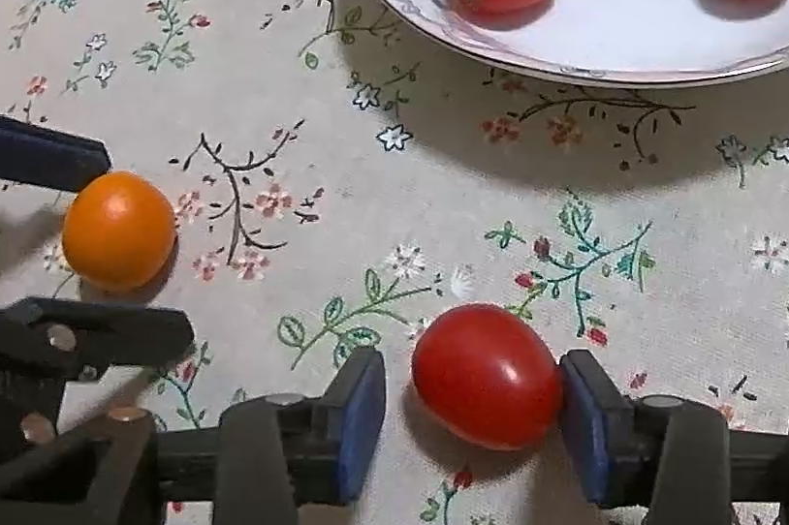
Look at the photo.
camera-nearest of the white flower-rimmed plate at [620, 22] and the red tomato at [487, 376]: the red tomato
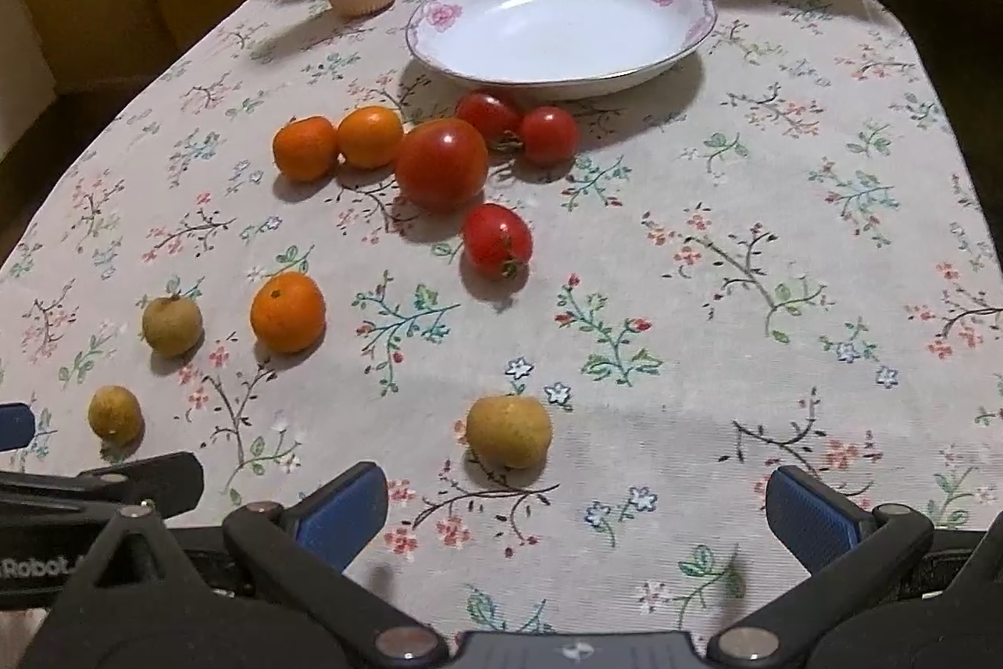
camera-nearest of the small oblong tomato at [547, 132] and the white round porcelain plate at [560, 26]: the small oblong tomato
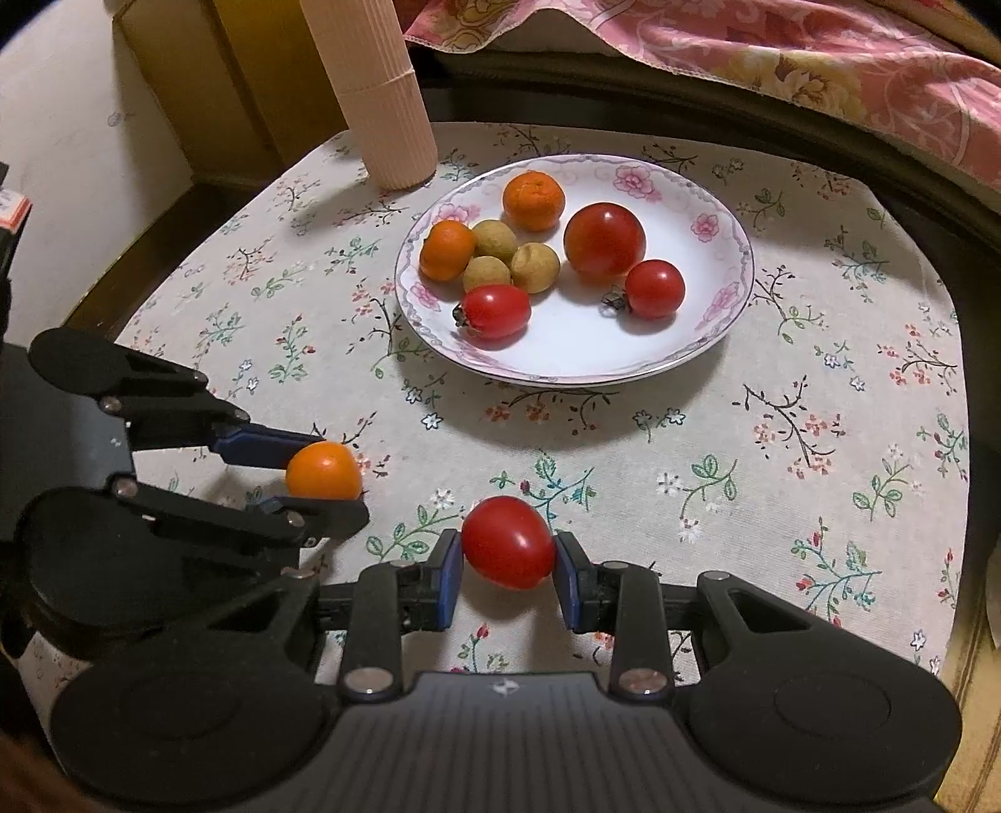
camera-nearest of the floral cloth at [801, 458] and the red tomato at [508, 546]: the red tomato
